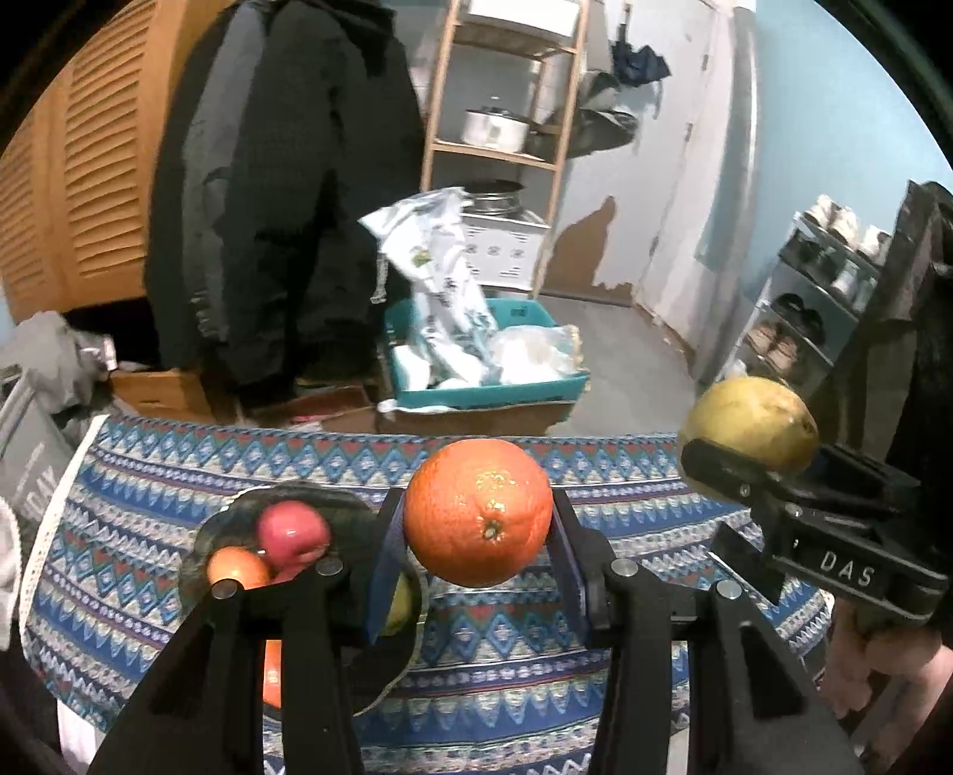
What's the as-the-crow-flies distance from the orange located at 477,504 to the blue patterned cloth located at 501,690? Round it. 27 centimetres
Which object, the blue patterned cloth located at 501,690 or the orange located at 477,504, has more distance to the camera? The blue patterned cloth
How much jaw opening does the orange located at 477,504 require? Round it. 4 centimetres
